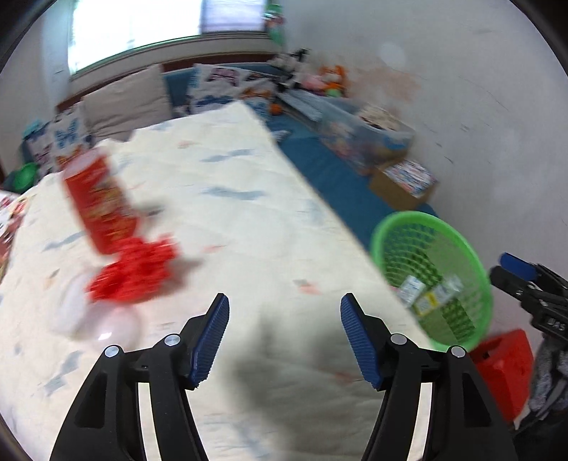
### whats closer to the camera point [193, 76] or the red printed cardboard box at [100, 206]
the red printed cardboard box at [100, 206]

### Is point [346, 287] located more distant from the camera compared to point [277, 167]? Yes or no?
no

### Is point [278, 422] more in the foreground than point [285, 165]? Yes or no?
yes

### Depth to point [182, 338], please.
2.8 inches

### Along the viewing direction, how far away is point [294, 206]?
11.2 inches

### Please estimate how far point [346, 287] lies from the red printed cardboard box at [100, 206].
10.5 inches

